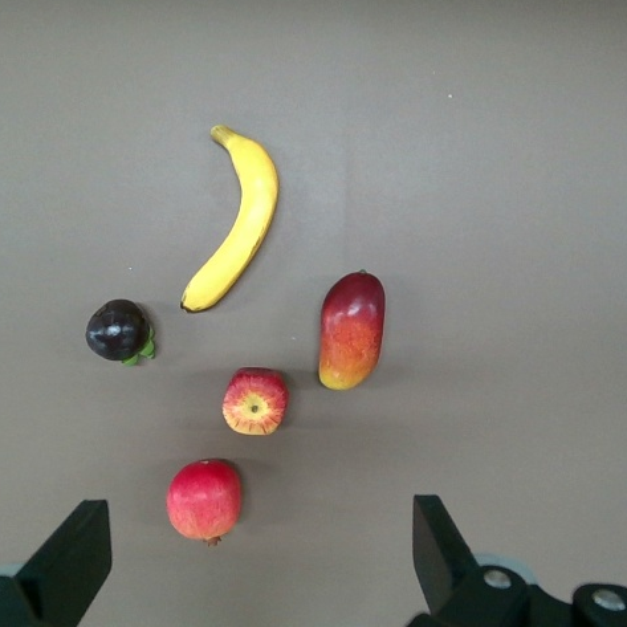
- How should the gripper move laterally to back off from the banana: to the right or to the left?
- Right.
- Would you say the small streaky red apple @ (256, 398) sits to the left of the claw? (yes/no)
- Yes.
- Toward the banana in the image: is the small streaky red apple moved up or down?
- Up.
